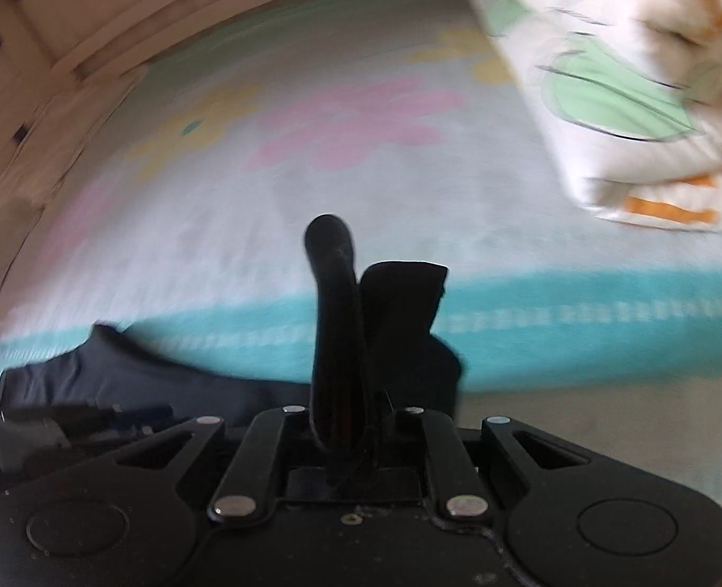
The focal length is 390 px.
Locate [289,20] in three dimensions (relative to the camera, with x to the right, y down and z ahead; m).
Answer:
(-0.199, -0.784, 0.912)

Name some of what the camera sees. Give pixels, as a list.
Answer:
- pants (406, 329)

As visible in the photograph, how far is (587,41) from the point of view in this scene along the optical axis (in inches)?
10.76

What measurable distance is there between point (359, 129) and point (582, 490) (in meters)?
0.517

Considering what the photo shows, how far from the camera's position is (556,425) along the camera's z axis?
0.249 meters

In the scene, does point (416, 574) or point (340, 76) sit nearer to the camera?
point (416, 574)

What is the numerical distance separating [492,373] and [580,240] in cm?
15.6

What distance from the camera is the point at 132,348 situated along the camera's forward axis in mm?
395

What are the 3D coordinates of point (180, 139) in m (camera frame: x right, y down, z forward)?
(-0.359, -0.311, 0.683)

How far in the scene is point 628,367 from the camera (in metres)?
0.251

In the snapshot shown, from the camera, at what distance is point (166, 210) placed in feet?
1.800

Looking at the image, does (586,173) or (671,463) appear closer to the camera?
(671,463)

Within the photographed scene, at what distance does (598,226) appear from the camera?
322mm

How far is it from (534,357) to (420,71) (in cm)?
48.5

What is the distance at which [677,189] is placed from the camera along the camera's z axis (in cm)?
26.1

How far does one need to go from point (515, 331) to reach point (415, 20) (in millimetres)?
725

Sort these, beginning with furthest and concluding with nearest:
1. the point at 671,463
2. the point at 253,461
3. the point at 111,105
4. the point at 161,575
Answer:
the point at 111,105 → the point at 671,463 → the point at 253,461 → the point at 161,575

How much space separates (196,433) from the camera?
3.06 inches
